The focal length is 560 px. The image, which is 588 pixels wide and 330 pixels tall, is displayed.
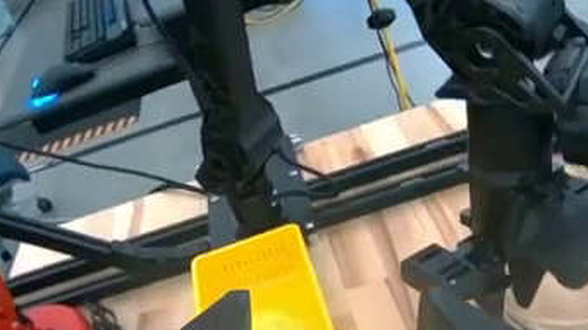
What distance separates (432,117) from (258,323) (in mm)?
385

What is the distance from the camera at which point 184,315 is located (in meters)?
0.594

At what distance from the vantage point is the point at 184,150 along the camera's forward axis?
2.648 metres

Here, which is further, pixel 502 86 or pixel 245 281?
pixel 245 281

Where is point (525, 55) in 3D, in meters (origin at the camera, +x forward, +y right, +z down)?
(0.340, 0.138, -0.064)

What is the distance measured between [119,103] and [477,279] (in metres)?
0.848

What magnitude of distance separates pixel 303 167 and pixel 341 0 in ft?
9.989

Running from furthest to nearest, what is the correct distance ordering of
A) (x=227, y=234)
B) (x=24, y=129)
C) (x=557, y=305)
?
(x=24, y=129) → (x=227, y=234) → (x=557, y=305)

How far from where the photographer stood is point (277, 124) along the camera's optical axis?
58.6 cm

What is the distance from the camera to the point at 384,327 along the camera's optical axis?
0.516 m

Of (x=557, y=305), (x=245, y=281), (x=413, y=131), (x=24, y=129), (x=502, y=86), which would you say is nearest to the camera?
(x=502, y=86)

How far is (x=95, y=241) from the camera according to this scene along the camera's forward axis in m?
0.623

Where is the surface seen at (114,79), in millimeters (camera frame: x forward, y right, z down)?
(1048, -335, -156)

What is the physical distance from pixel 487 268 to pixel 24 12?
560.4 centimetres

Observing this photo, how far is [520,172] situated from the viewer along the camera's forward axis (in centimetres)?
38.6

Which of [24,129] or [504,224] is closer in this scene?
[504,224]

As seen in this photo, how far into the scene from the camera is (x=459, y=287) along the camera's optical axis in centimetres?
38.9

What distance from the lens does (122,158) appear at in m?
2.737

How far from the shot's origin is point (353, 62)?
287.2 centimetres

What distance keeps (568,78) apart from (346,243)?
12.89 inches

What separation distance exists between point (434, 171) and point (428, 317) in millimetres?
571

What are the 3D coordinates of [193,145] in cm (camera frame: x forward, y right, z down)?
(265.1, -47.7, -8.9)
